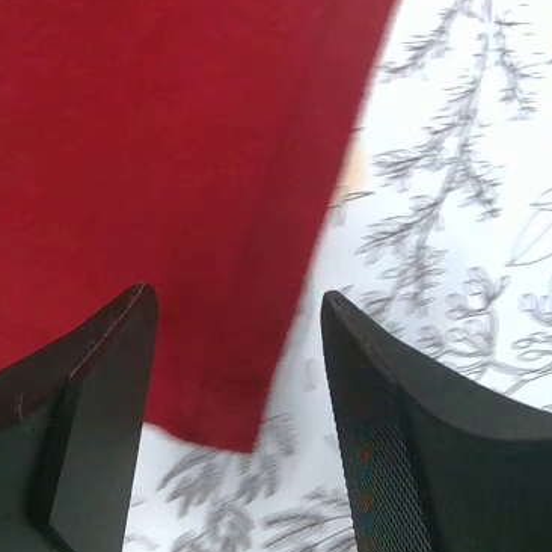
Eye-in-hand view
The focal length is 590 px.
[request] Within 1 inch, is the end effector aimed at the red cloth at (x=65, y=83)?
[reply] no
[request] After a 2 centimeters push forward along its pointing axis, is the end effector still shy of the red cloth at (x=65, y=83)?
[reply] yes
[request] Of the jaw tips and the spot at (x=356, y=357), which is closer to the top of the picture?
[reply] the jaw tips
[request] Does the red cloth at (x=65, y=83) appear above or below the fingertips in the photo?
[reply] above
